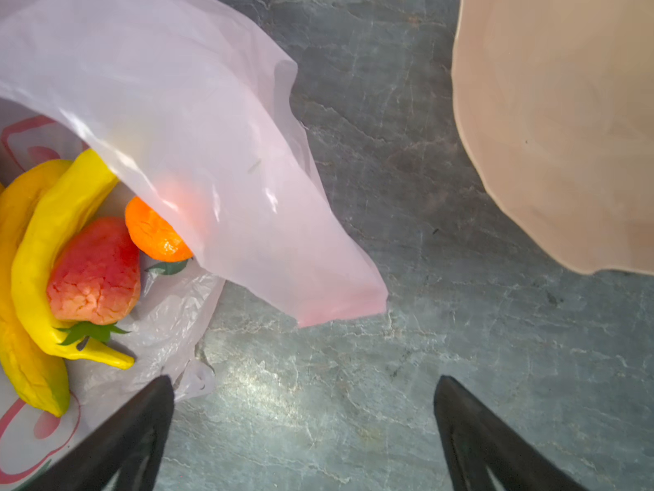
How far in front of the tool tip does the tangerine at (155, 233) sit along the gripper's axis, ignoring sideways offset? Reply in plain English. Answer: The forward distance from the fingertips along the gripper's pointing direction to the tangerine at (155, 233) is 0.110 m.
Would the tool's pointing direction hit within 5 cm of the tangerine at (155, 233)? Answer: no
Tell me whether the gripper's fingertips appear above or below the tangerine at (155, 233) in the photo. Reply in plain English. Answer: In the photo, the gripper's fingertips are below the tangerine at (155, 233).
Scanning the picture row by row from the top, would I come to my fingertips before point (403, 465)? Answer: Yes.
